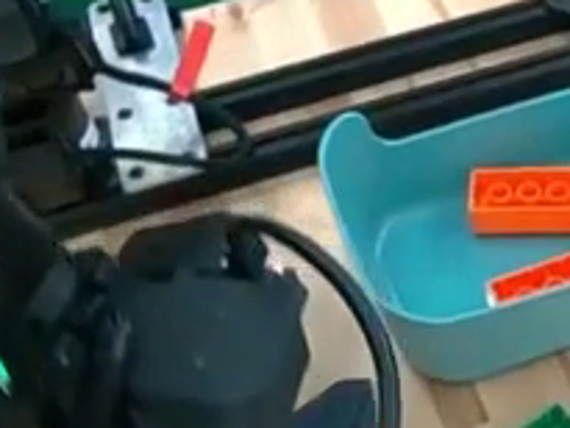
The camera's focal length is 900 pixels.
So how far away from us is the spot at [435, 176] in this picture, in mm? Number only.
506
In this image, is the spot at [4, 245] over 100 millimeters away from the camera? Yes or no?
yes
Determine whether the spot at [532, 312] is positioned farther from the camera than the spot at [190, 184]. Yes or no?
no
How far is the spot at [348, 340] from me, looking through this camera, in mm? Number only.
476
